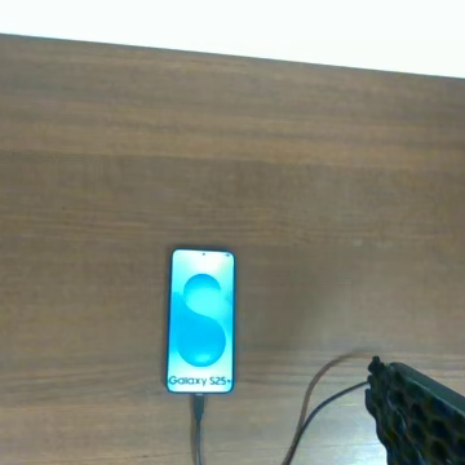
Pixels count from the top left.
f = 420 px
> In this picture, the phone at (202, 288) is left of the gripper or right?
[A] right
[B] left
A
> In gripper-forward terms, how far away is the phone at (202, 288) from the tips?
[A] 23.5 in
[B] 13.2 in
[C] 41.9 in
B
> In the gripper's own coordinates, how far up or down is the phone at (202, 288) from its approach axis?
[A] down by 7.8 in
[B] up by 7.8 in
A
